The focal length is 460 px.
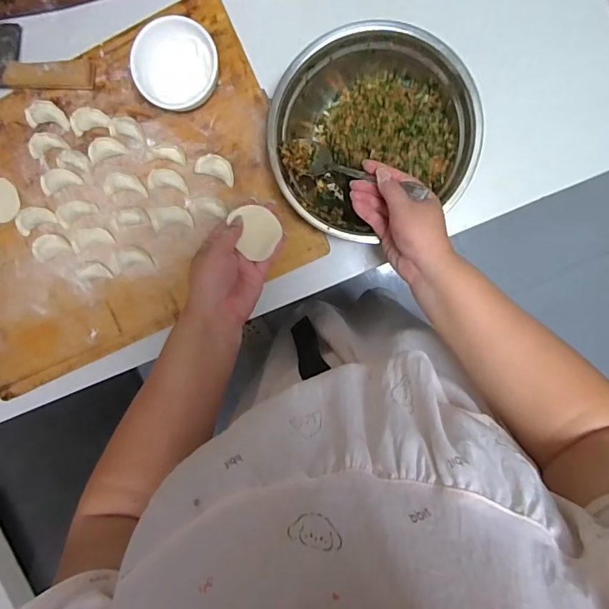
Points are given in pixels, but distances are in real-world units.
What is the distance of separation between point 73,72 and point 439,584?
0.628 metres

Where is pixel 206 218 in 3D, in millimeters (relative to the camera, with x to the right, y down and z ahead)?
(-123, -108, 572)

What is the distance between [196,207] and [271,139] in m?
0.133

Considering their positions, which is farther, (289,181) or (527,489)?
(289,181)

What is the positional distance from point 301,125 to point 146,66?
0.612ft

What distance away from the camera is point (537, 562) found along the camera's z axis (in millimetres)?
217

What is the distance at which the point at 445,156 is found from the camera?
529mm

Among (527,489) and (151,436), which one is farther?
(151,436)

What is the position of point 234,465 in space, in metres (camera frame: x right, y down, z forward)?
(-0.043, 0.099, 0.278)

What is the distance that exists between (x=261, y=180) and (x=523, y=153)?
1.114 ft

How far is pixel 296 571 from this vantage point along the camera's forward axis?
245mm

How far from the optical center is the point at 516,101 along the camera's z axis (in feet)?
1.920

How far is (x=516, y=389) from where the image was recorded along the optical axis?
0.375 metres

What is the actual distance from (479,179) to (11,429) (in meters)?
0.824

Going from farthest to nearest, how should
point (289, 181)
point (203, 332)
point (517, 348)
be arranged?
1. point (289, 181)
2. point (203, 332)
3. point (517, 348)

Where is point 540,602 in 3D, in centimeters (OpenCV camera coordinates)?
(10.5, 13.2, 20.2)

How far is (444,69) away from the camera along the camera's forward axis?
1.623 feet

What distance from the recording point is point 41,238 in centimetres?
57.2

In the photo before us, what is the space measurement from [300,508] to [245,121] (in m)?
0.459

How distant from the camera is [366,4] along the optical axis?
0.573 metres

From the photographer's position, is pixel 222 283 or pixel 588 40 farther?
pixel 588 40

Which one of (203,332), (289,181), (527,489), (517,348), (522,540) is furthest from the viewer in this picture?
(289,181)

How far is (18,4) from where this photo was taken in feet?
1.826
